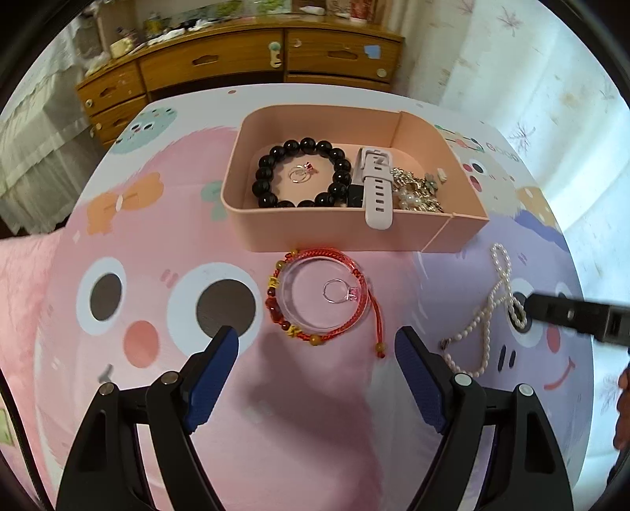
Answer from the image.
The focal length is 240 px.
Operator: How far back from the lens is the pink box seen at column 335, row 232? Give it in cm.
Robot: ~14.8cm.
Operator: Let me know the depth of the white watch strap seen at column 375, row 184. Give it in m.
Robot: ~0.131m.
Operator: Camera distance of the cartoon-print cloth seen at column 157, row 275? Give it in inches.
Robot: ~6.1in.
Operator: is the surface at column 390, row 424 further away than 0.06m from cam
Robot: Yes.
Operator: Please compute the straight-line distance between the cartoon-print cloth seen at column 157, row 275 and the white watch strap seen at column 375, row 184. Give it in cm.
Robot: ~16.3cm.
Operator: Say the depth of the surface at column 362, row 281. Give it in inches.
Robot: ~6.2in.
